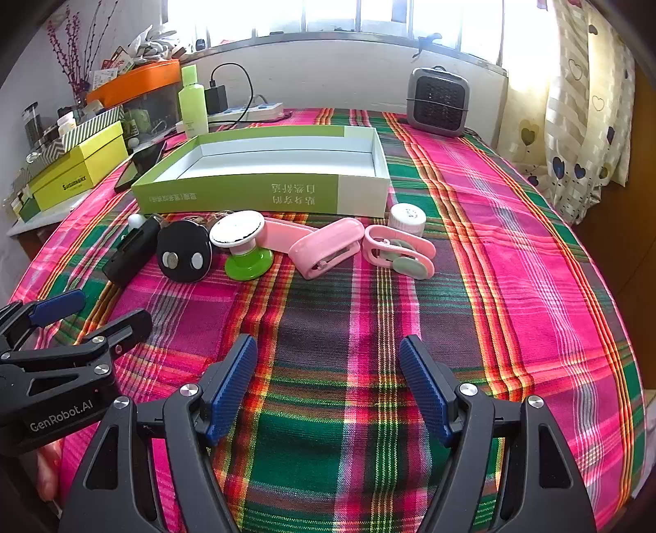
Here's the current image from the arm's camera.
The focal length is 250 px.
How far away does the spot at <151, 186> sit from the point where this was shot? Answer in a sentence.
From where the picture was taken, the spot at <151, 186> is about 18.4cm away.
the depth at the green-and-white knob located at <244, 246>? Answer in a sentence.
The estimated depth of the green-and-white knob located at <244, 246> from the camera is 14.1cm.
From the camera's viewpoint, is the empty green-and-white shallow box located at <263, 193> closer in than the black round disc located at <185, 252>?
Nope.
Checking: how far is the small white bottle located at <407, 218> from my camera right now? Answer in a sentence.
From the lens, the small white bottle located at <407, 218> is about 16.6cm away.
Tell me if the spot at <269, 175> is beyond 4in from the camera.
Yep.
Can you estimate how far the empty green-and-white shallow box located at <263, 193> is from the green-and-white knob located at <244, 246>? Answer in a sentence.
The empty green-and-white shallow box located at <263, 193> lies at a distance from the green-and-white knob located at <244, 246> of about 6.7cm.
